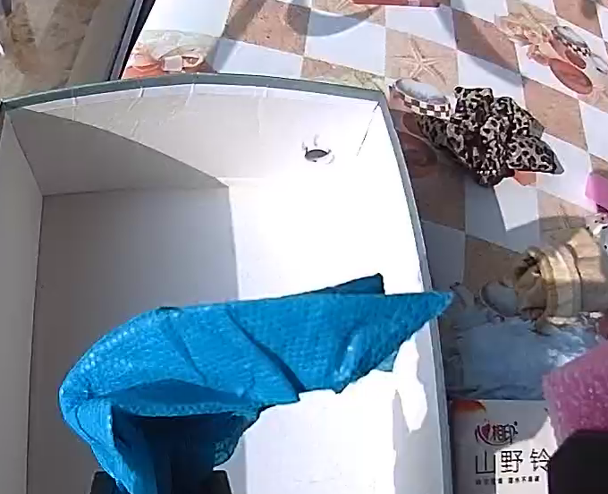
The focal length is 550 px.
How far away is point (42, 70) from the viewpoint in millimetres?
1072

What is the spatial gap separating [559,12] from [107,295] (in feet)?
1.840

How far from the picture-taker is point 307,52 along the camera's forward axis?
0.430m

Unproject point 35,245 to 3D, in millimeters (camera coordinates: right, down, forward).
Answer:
(-162, -5, 307)

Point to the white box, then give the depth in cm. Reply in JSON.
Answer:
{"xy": [140, 255], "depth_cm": 32.7}

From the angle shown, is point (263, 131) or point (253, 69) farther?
point (253, 69)

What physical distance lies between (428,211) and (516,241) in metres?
0.073

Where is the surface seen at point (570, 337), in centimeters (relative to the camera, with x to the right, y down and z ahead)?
(17.9, 4.9, 33.0)

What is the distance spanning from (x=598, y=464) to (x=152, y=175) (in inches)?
11.97

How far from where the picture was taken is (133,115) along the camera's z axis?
288mm

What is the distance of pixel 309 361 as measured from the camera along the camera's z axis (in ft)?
0.296

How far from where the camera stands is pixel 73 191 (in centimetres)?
33.4

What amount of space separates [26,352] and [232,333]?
0.243 metres

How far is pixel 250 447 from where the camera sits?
0.290 metres

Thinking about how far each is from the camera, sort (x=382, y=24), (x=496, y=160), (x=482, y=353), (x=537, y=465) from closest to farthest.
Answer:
(x=537, y=465) < (x=482, y=353) < (x=496, y=160) < (x=382, y=24)

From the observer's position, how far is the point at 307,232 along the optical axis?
1.158 feet

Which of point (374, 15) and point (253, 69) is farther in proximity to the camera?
point (374, 15)

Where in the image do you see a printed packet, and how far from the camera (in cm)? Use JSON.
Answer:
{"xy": [510, 484], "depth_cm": 24.7}

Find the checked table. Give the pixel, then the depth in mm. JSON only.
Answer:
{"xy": [483, 10], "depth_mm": 505}

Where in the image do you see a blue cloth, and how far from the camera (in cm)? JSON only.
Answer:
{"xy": [197, 368], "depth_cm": 8.8}

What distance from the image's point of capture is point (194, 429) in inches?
3.84
